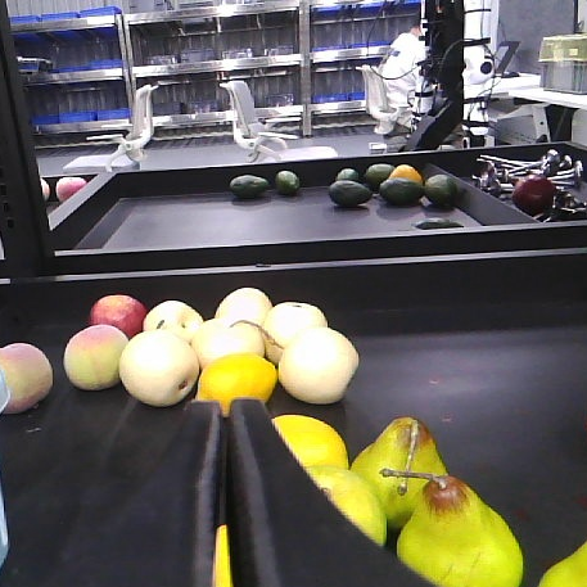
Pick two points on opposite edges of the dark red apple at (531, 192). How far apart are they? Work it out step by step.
Real size ≈ 7.6 cm
Opposite edges: (519, 180), (548, 209)
Size in the image = √((548 - 519)² + (209 - 180)²) = 41 px
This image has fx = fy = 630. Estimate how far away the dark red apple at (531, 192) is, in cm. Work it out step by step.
Depth = focal length · real size / size in the image = 630 · 7.6 / 41 = 116.8 cm
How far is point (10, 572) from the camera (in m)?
0.479
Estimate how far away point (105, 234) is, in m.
1.333
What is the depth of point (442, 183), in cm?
134.3
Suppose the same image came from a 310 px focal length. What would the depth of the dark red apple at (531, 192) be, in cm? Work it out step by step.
Depth = focal length · real size / size in the image = 310 · 7.6 / 41 = 57.5 cm
